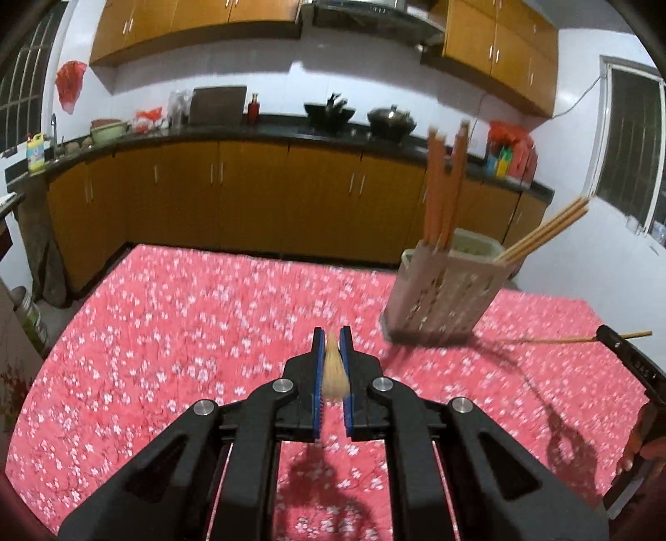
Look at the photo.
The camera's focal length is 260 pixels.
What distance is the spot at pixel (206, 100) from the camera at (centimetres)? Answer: 136.2 centimetres
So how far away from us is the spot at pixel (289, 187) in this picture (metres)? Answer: 1.307 metres
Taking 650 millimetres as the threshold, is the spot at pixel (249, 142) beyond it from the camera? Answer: Yep
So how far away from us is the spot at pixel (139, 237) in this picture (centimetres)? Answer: 136.0 centimetres
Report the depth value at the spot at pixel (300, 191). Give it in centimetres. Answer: 132.7 centimetres
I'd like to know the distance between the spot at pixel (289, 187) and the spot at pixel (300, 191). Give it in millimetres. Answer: 64 millimetres
